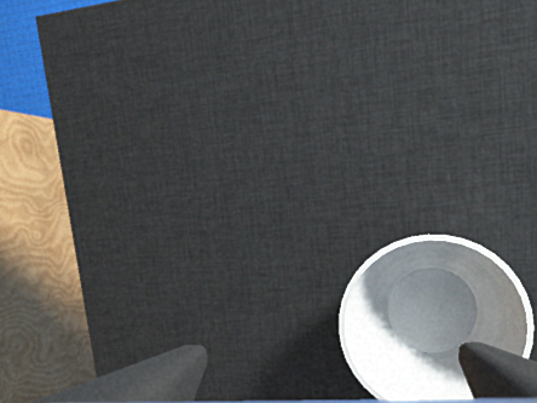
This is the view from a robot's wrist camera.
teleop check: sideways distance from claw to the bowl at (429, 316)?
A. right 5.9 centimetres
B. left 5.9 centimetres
A.
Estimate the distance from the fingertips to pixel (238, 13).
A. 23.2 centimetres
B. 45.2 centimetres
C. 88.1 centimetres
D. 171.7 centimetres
A.
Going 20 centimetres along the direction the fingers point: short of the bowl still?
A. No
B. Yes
A.
